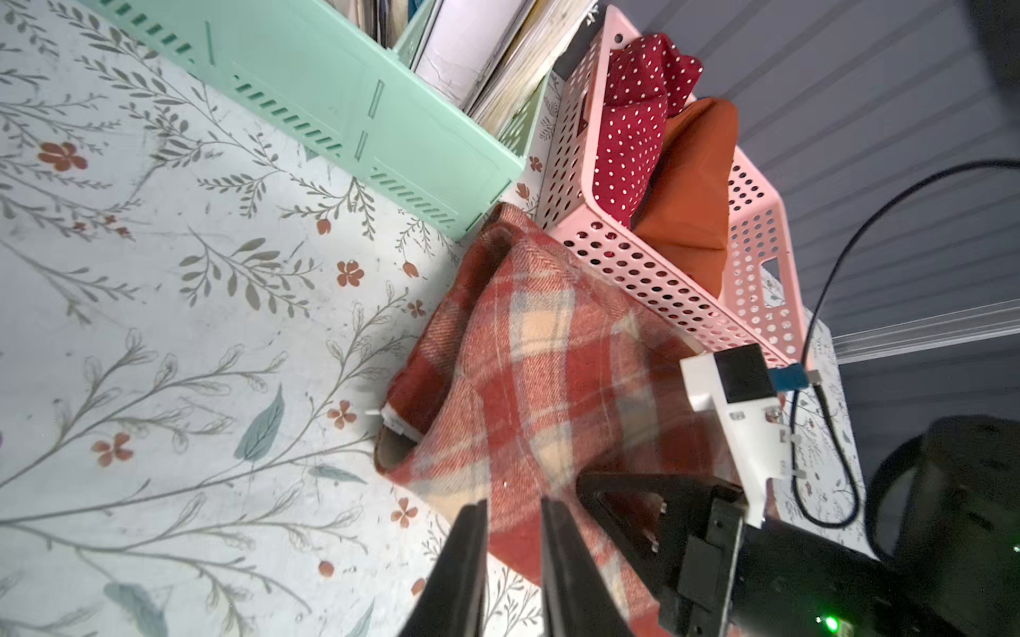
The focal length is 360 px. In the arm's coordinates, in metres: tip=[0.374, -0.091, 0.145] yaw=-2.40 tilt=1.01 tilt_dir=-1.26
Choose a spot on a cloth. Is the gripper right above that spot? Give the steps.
Cloth: pixel (653, 76)
Where the gripper would land: (378, 501)
Gap right in the image ≈ 0.185 m
Gap up in the image ≈ 0.344 m
Image right, in the arm's axes = (cos(yaw), sin(yaw)) = (cos(-2.40), sin(-2.40)) = (-0.737, -0.675)
Image up, in the arm's axes = (-sin(yaw), cos(yaw)) = (0.675, -0.737)
Move = gap right × image right + gap up × image up = 0.185 × (-0.737, -0.675) + 0.344 × (0.675, -0.737) = (0.096, -0.378) m
Goal = tip + move = (0.374, -0.091) + (0.096, -0.378) = (0.470, -0.469) m
Distance to move = √(0.096² + (-0.378)²) = 0.390 m
Lined up (within 0.02 m)? 0.390 ≥ 0.02, so no
